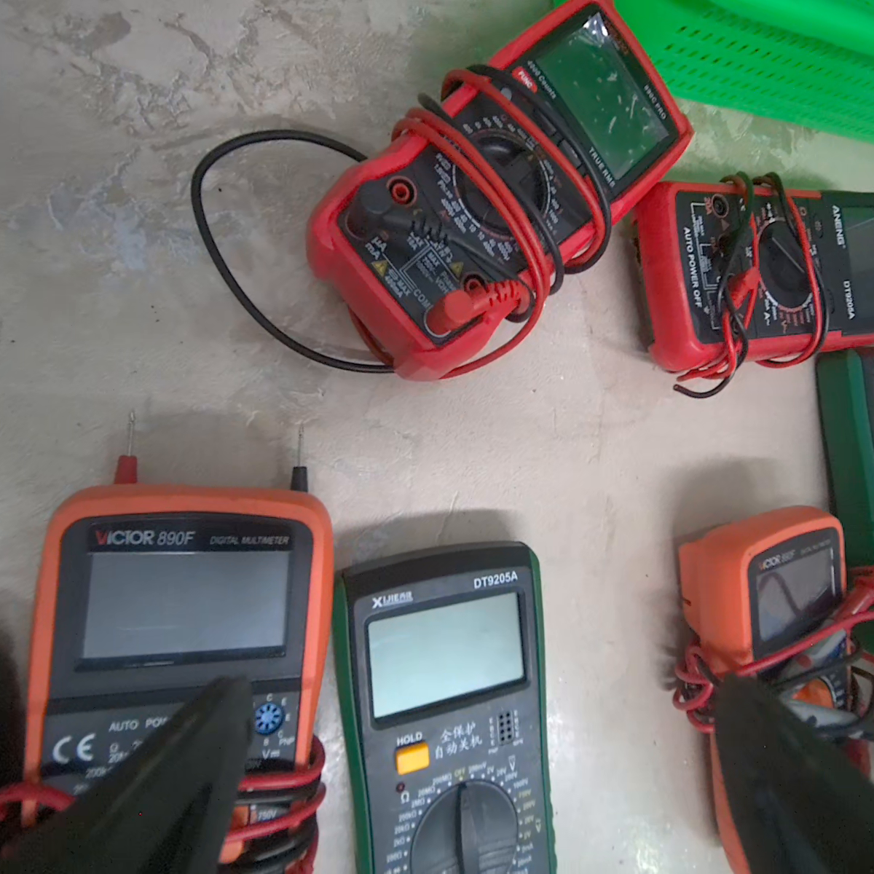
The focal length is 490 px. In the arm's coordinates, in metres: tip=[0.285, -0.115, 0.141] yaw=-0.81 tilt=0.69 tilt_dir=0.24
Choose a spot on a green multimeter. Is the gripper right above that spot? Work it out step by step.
Green multimeter: pixel (438, 614)
Where the gripper would land: (389, 597)
Offset right in the image ~ 0.020 m
Offset up in the image ~ -0.008 m
Image right, in the arm's axes = (cos(yaw), sin(yaw)) = (cos(-0.81), sin(-0.81)) = (0.689, -0.724)
Image up, in the arm's axes = (-sin(yaw), cos(yaw)) = (0.724, 0.689)
Move = offset right * image right + offset up * image up = 0.020 * (0.689, -0.724) + (-0.008) * (0.724, 0.689) = (0.008, -0.020) m
Goal = tip + move = (0.285, -0.115) + (0.008, -0.020) = (0.293, -0.135) m
Length of the move = sqrt(0.008**2 + (-0.020)**2) = 0.022 m
Lined up (within 0.02 m)? 0.022 >= 0.02, so no
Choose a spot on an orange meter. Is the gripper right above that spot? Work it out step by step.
Orange meter: pixel (186, 580)
Where the gripper would land: (389, 597)
Offset right in the image ~ -0.065 m
Offset up in the image ~ 0.012 m
Image right, in the arm's axes = (cos(yaw), sin(yaw)) = (cos(-0.81), sin(-0.81)) = (0.689, -0.724)
Image up, in the arm's axes = (-sin(yaw), cos(yaw)) = (0.724, 0.689)
Move = offset right * image right + offset up * image up = -0.065 * (0.689, -0.724) + 0.012 * (0.724, 0.689) = (-0.036, 0.055) m
Goal = tip + move = (0.285, -0.115) + (-0.036, 0.055) = (0.249, -0.060) m
Length of the move = sqrt((-0.036)**2 + 0.055**2) = 0.066 m
Lined up (within 0.02 m)? 0.066 >= 0.02, so no
